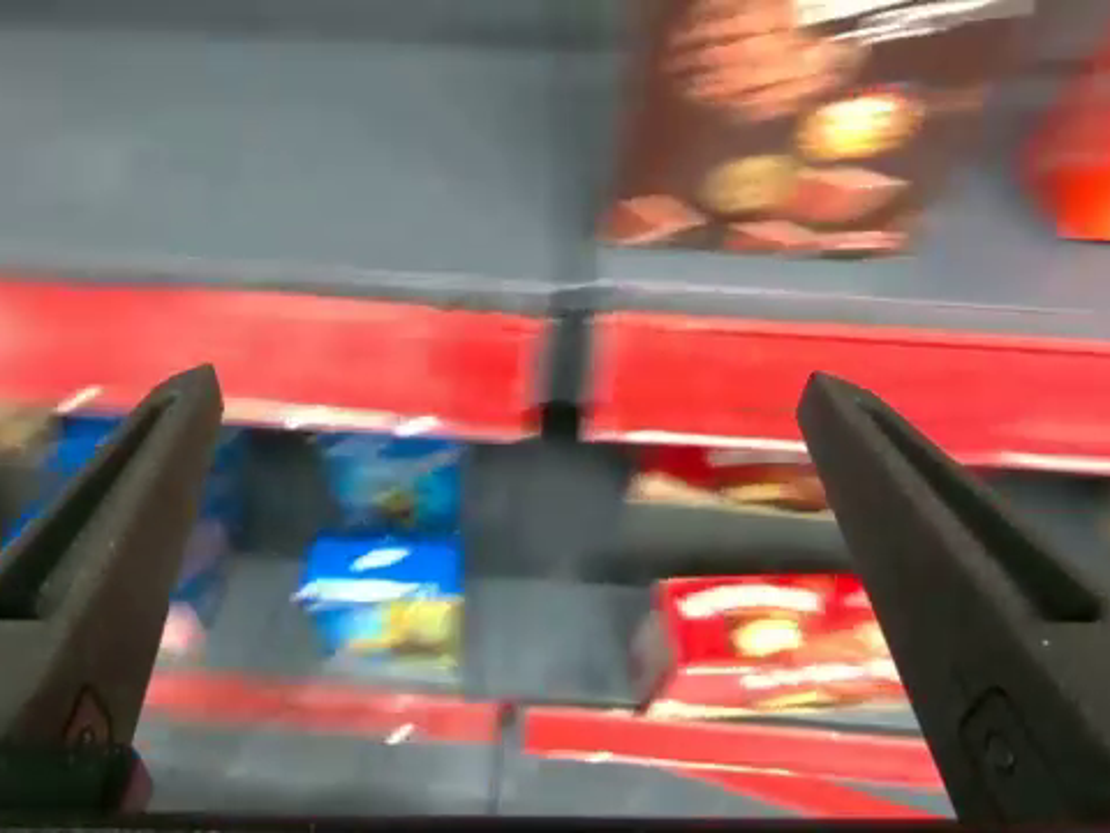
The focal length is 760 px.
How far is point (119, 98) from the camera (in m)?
0.290
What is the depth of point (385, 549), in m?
0.497
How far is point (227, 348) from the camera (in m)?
0.236
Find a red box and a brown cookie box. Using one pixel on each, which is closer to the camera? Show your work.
Red box: pixel (755, 644), depth ~ 47.3 cm
Brown cookie box: pixel (750, 61), depth ~ 18.2 cm
Compare the depths: 18.2 < 47.3
Closer: brown cookie box
